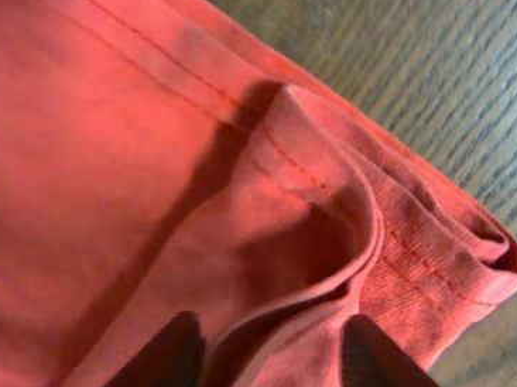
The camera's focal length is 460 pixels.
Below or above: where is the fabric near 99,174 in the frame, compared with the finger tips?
above
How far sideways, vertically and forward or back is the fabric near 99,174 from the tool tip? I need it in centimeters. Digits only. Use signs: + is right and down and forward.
(-4.2, -2.3, 2.9)
